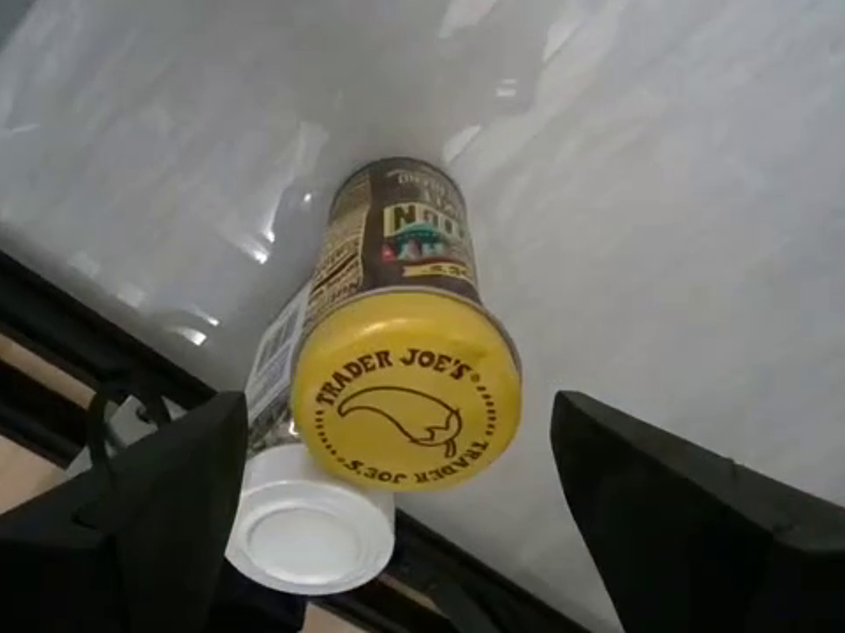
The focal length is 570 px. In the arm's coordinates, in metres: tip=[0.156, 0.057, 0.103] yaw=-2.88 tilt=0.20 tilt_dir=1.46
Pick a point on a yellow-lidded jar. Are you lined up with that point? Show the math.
Yellow-lidded jar: at (402, 401)
Going straight down, the gripper lands at: (406, 386)
Gap right in the image ≈ -0.001 m
Gap up in the image ≈ -0.004 m
Image right, in the arm's axes = (cos(yaw), sin(yaw)) = (cos(-2.88), sin(-2.88)) = (-0.966, -0.259)
Image up, in the arm's axes = (-sin(yaw), cos(yaw)) = (0.259, -0.966)
Move = gap right · image right + gap up · image up = -0.001 · (-0.966, -0.259) + (-0.004) · (0.259, -0.966) = (0.000, 0.004) m
Target = tip + move = (0.156, 0.057) + (0.000, 0.004) = (0.156, 0.061) m
Length of the move = √(0.000² + 0.004²) = 0.004 m
Lined up (within 0.02 m)? 0.004 < 0.02, so yes
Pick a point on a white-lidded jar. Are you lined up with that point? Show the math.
White-lidded jar: at (310, 538)
Going straight down, the gripper lands at: (406, 386)
Gap right in the image ≈ -0.022 m
Gap up in the image ≈ -0.049 m
Image right, in the arm's axes = (cos(yaw), sin(yaw)) = (cos(-2.88), sin(-2.88)) = (-0.966, -0.259)
Image up, in the arm's axes = (-sin(yaw), cos(yaw)) = (0.259, -0.966)
Move = gap right · image right + gap up · image up = -0.022 · (-0.966, -0.259) + (-0.049) · (0.259, -0.966) = (0.009, 0.053) m
Target = tip + move = (0.156, 0.057) + (0.009, 0.053) = (0.165, 0.110) m
Length of the move = √(0.009² + 0.053²) = 0.054 m
Lined up (within 0.02 m)? 0.054 ≥ 0.02, so no
